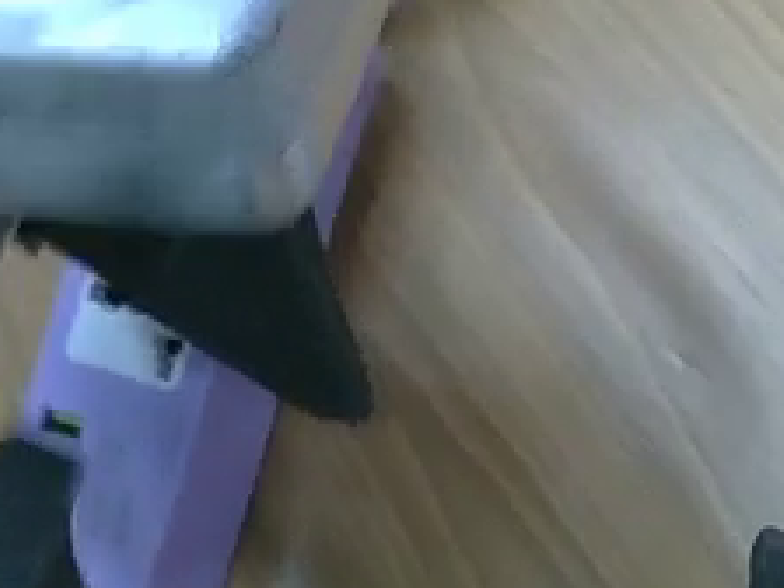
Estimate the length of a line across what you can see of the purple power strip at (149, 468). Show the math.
Physical size ≈ 5.2 cm
Edge pixels: (23, 432), (248, 497)
Apparent size = √((248 - 23)² + (497 - 432)²) = 234 px
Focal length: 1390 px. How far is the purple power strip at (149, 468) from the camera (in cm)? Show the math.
Distance from the camera = focal length × physical size / apparent size = 1390 × 5.2 / 234 = 30.9 cm
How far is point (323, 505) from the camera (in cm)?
31.8
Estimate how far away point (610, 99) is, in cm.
31.8
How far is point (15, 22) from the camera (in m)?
0.153
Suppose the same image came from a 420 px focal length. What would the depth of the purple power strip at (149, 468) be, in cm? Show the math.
Distance from the camera = focal length × physical size / apparent size = 420 × 5.2 / 234 = 9.3 cm
